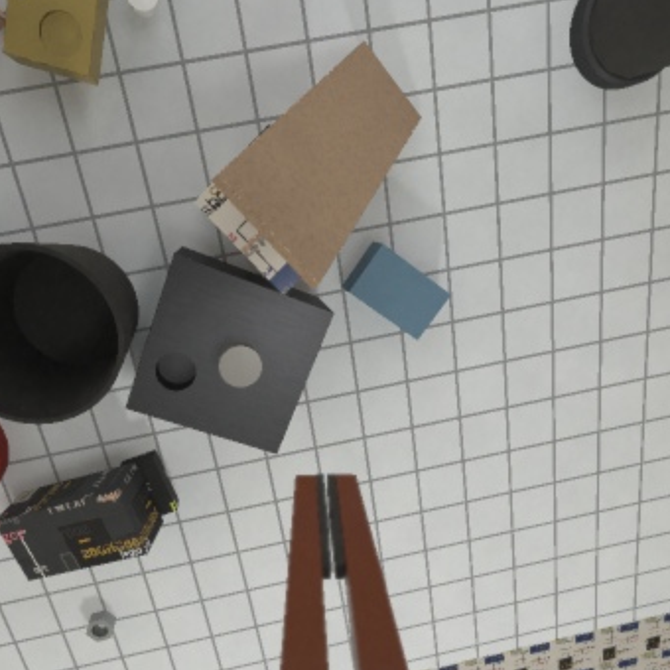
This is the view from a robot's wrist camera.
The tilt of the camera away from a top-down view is 17 degrees.
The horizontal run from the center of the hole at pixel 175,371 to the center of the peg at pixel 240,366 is 4.9 cm.
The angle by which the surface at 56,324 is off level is 0 degrees.
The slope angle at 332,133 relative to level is 50 degrees.
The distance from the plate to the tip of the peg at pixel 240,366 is 1.1 cm.
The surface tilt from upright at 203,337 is 90 degrees.
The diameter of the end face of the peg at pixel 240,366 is 3.2 cm.
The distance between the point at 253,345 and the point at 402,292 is 14.1 cm.
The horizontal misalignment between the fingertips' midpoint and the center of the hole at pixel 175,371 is 8.1 cm.
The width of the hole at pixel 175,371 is 3.1 cm.
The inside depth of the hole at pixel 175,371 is 1.9 cm.
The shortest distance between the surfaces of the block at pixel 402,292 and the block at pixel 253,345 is 2.3 cm.
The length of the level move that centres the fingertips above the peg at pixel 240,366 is 4.2 cm.
